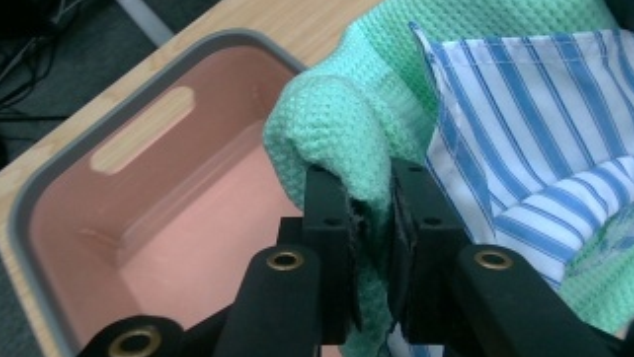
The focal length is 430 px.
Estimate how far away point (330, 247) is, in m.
0.079
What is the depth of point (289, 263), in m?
0.076
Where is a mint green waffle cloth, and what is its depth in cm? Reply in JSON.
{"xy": [352, 119], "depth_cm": 9.3}
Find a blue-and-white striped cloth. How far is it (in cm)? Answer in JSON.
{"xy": [591, 135], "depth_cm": 12.6}
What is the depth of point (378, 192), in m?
0.095
